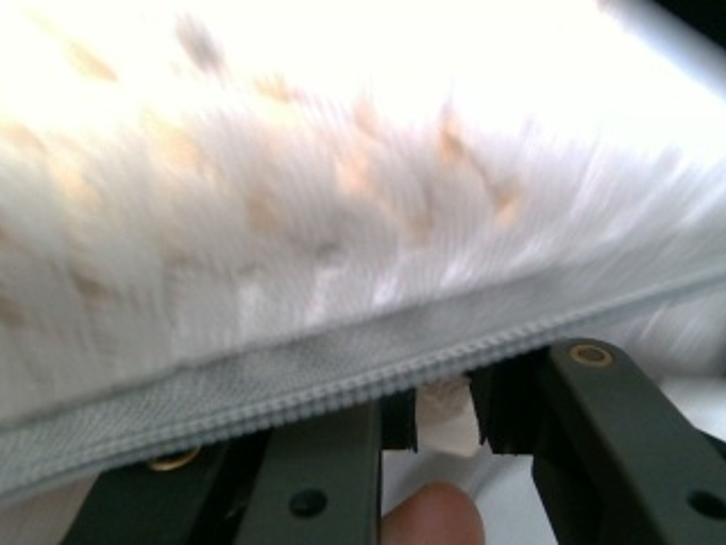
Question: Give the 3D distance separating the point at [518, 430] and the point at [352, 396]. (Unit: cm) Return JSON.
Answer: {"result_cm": 3.5}

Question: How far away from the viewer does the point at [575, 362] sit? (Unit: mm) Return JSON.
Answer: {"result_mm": 72}

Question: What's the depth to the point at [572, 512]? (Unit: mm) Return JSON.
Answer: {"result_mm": 68}

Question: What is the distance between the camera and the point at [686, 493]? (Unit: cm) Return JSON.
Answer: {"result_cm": 4.9}

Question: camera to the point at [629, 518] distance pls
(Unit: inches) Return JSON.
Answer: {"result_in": 2.0}

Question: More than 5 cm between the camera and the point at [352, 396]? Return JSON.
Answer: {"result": true}

